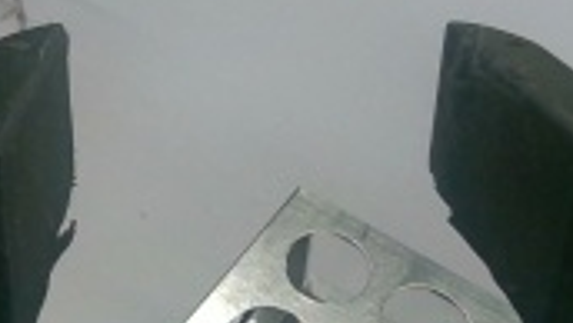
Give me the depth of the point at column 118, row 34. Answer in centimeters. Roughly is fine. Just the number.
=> 32
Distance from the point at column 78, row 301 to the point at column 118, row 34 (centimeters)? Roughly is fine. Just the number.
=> 13
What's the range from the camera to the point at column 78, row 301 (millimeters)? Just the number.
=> 231
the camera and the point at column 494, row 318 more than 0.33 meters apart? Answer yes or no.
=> No.
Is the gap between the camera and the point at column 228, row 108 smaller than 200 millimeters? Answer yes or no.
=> No.
